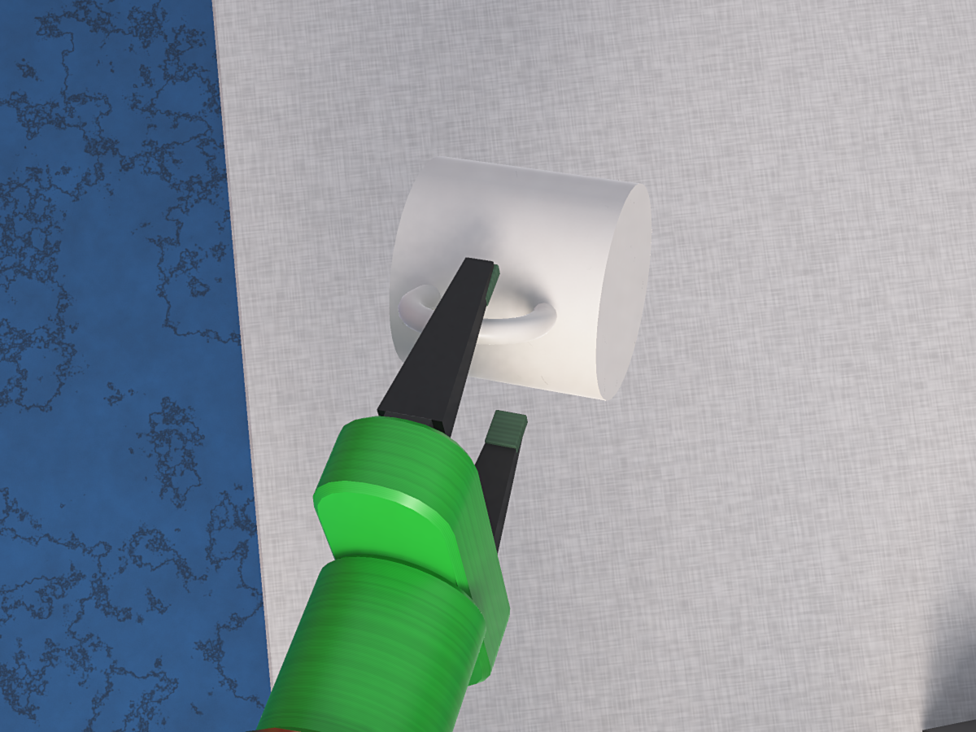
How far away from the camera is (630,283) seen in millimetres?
695

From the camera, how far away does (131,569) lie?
5.815 feet

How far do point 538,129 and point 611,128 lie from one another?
0.149 ft

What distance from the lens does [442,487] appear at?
0.563 meters

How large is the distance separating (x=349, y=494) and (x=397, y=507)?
0.017m

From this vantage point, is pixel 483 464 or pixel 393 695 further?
pixel 483 464

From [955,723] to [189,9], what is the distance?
1.235 m

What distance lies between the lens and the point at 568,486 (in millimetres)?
1009

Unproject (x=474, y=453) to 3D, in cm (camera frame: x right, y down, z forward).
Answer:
(-0.8, 5.3, 101.2)

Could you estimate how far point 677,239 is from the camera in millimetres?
1035

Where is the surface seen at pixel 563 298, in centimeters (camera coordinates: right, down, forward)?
(2.9, -2.6, 64.9)

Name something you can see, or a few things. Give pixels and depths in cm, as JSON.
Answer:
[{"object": "mug", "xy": [545, 265], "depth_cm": 65.0}]

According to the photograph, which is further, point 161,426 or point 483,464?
point 161,426

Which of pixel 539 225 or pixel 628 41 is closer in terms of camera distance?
pixel 539 225

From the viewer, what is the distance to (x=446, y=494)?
56.4 centimetres

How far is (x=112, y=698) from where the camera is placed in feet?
5.743

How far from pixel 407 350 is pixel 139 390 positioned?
3.832 feet

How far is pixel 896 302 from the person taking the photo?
102.9 cm
